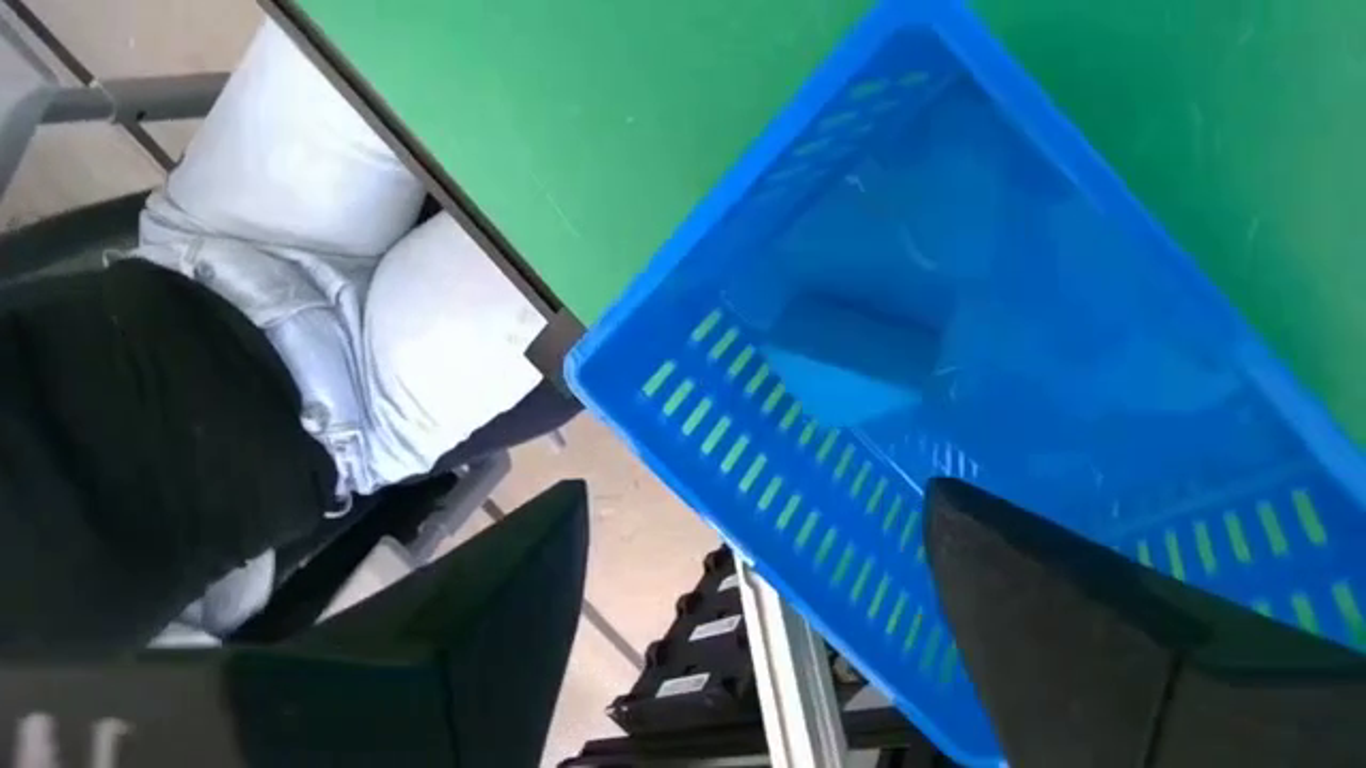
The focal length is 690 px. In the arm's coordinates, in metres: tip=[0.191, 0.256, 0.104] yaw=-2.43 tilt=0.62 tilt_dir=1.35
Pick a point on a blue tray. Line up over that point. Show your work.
Blue tray: pixel (1004, 278)
Going straight down, the gripper lands at: (912, 256)
Error right in the image ≈ 0.021 m
Error up in the image ≈ -0.001 m
Image right, in the arm's axes = (cos(yaw), sin(yaw)) = (cos(-2.43), sin(-2.43)) = (-0.757, -0.653)
Image up, in the arm's axes = (-sin(yaw), cos(yaw)) = (0.653, -0.757)
Move = error right · image right + error up · image up = 0.021 · (-0.757, -0.653) + (-0.001) · (0.653, -0.757) = (-0.017, -0.013) m
Goal = tip + move = (0.191, 0.256) + (-0.017, -0.013) = (0.174, 0.243) m
Length of the move = √((-0.017)² + (-0.013)²) = 0.021 m
Lined up to begin with (within 0.02 m)? 0.021 ≥ 0.02, so no
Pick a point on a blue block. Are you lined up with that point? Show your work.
Blue block: pixel (854, 353)
Going straight down, the gripper lands at: (912, 256)
Error right in the image ≈ -0.007 m
Error up in the image ≈ -0.025 m
Image right, in the arm's axes = (cos(yaw), sin(yaw)) = (cos(-2.43), sin(-2.43)) = (-0.757, -0.653)
Image up, in the arm's axes = (-sin(yaw), cos(yaw)) = (0.653, -0.757)
Move = error right · image right + error up · image up = -0.007 · (-0.757, -0.653) + (-0.025) · (0.653, -0.757) = (-0.011, 0.023) m
Goal = tip + move = (0.191, 0.256) + (-0.011, 0.023) = (0.180, 0.279) m
Length of the move = √((-0.011)² + 0.023²) = 0.025 m
Lined up (within 0.02 m)? 0.025 ≥ 0.02, so no
